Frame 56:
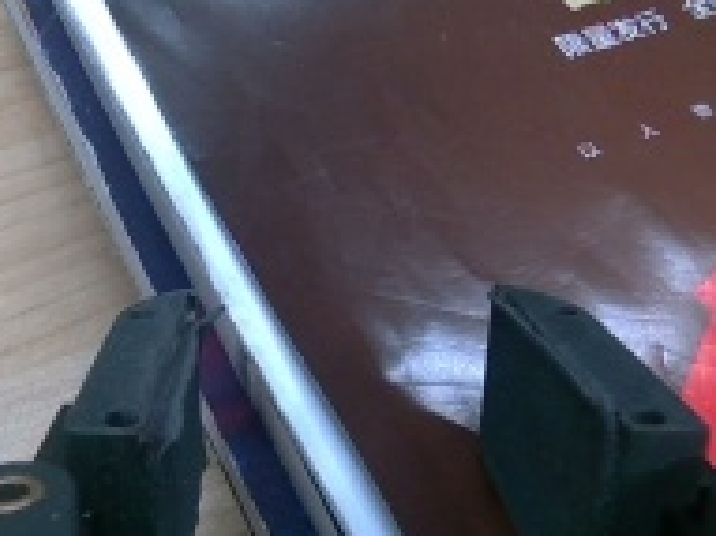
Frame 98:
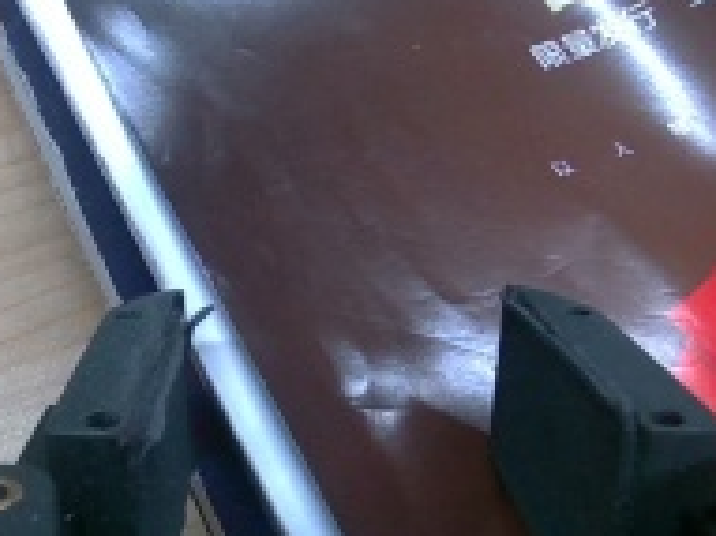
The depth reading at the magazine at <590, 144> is 139mm.
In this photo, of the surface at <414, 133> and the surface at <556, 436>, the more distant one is the surface at <414, 133>.
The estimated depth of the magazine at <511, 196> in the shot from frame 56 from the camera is 128mm.
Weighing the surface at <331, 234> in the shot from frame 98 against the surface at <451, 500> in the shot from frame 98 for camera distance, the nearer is the surface at <451, 500> in the shot from frame 98.
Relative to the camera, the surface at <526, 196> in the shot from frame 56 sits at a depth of 128mm.
